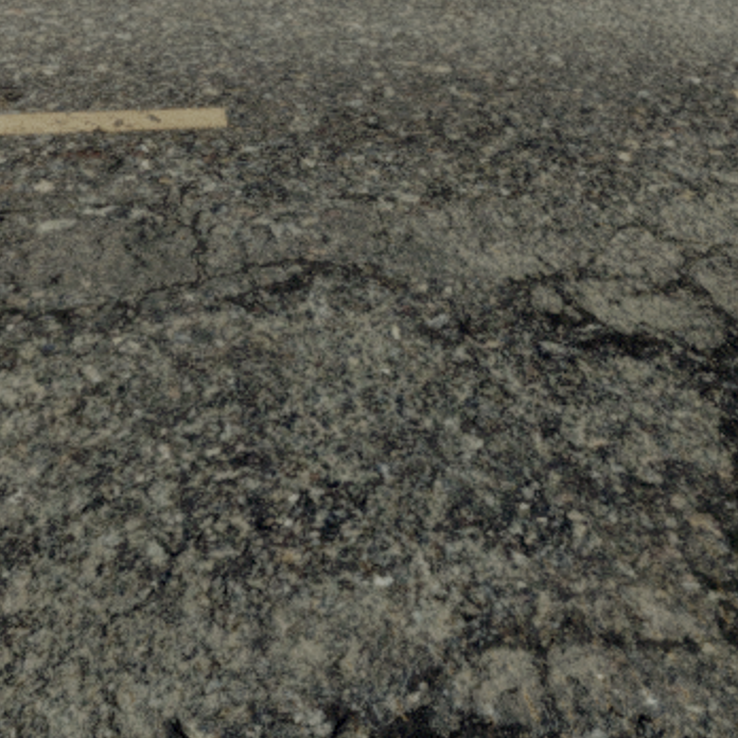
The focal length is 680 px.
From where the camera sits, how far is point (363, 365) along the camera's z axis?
302 cm

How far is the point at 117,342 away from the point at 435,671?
1.71 metres

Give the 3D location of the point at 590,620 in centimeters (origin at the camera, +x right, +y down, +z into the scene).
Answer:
(76, 86, 270)

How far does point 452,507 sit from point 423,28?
11.3 feet

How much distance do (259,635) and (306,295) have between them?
142 centimetres

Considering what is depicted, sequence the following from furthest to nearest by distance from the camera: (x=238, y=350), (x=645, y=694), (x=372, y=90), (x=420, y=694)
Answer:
(x=372, y=90) > (x=238, y=350) > (x=645, y=694) > (x=420, y=694)

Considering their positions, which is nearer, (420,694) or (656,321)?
(420,694)

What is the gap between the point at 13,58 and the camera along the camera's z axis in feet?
11.9

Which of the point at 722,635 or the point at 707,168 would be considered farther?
the point at 707,168

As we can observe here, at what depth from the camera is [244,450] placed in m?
2.71

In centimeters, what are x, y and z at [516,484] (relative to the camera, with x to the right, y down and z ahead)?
(56, 43, 290)

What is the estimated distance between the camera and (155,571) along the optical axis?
7.99ft

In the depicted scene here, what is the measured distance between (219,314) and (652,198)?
2.57 metres

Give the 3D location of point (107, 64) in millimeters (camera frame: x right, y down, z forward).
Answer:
(-1602, -1858, 3756)

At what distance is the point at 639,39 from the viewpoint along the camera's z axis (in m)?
4.97

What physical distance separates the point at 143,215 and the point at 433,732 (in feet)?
7.96

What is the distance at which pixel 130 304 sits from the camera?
9.57ft

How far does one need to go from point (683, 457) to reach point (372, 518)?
1.38 m

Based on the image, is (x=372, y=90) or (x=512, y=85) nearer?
(x=372, y=90)

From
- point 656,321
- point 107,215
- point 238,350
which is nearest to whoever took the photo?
point 238,350

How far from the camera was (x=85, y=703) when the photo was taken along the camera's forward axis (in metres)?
2.21

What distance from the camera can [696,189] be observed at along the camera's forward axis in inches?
161

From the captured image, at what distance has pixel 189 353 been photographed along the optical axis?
286 cm
